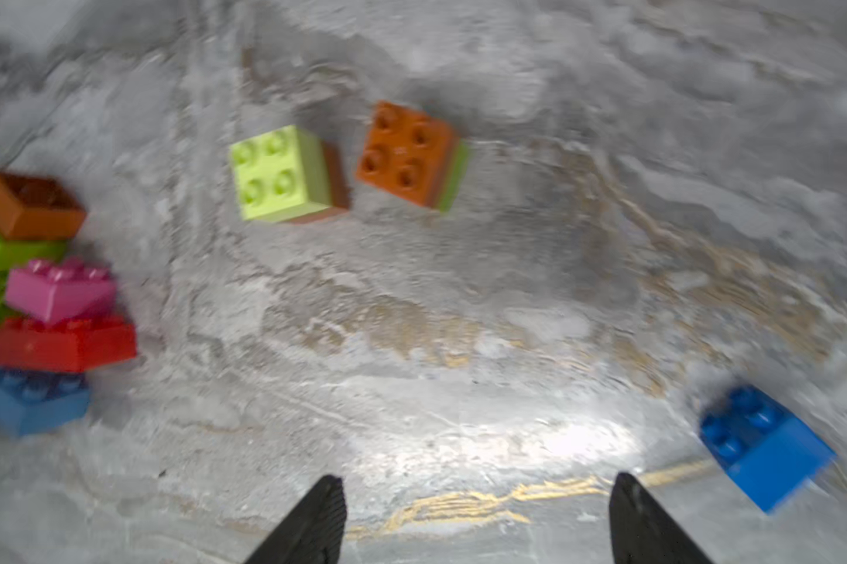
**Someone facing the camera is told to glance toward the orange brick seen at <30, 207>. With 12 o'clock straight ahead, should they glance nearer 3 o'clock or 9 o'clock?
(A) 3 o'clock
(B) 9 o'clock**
(A) 3 o'clock

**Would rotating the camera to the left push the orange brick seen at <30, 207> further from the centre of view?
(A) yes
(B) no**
(B) no

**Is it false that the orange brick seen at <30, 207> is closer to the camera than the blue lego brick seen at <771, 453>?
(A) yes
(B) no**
(A) yes

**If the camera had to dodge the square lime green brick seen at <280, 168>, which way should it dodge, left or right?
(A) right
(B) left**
(A) right

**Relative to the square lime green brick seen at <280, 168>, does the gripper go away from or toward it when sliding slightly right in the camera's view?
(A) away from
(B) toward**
(A) away from

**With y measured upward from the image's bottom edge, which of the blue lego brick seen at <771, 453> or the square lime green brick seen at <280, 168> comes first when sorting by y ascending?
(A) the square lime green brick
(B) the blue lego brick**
(B) the blue lego brick

